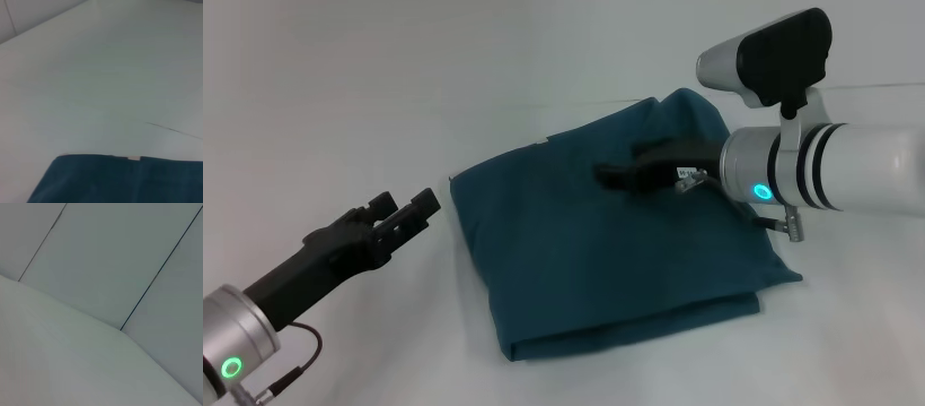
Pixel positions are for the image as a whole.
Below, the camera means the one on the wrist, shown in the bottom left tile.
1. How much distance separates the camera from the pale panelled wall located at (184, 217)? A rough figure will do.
Estimated at 47 inches.
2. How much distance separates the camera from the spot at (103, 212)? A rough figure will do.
Estimated at 42 inches.
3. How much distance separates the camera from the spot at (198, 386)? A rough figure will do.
Estimated at 41 inches.
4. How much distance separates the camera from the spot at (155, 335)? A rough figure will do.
Estimated at 47 inches.
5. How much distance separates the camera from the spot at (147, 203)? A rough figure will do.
Estimated at 44 inches.
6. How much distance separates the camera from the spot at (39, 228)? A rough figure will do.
Estimated at 39 inches.
